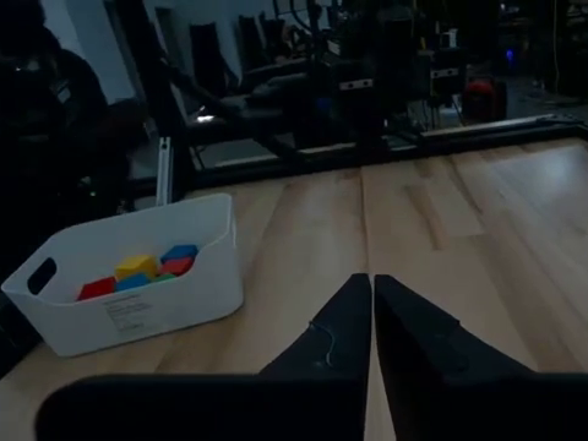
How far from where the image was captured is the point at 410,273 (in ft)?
1.282

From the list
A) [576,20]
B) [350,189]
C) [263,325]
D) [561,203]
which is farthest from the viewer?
[576,20]

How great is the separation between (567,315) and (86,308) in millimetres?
407

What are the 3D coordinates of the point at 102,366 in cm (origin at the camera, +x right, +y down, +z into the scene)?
(-16.8, 12.9, 36.7)

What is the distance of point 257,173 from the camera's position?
77.1 cm

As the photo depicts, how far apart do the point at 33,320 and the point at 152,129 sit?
50.7 cm

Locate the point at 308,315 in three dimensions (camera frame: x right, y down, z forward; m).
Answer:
(0.014, 0.088, 0.368)

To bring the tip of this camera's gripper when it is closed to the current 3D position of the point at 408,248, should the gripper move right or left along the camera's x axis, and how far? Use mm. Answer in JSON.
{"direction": "right", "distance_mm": 106}

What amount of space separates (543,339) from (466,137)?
513mm

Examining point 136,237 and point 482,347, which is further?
point 136,237

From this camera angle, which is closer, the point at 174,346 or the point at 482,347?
the point at 482,347

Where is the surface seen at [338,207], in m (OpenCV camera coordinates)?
(0.066, -0.019, 0.580)

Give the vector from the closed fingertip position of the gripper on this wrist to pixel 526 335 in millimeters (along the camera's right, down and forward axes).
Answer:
(155, 69, 179)

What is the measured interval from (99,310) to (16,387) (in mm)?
91

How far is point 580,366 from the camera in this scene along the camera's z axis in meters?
0.251

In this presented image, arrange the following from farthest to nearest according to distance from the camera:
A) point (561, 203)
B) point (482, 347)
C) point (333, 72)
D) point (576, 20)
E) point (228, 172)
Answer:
point (576, 20) > point (228, 172) > point (333, 72) > point (561, 203) > point (482, 347)

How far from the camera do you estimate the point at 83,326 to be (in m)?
0.378

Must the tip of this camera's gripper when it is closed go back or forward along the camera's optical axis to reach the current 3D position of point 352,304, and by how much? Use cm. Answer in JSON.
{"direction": "back", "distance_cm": 2.3}

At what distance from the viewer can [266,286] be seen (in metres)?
0.430

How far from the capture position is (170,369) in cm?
34.2

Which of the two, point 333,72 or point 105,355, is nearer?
point 105,355

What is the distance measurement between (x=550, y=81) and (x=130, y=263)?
5173 mm

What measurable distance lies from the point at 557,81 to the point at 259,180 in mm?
4842

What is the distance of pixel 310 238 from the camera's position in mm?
508

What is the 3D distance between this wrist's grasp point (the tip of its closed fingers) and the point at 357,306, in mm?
26

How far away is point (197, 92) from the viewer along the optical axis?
2.369 feet

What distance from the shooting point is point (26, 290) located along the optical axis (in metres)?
0.387
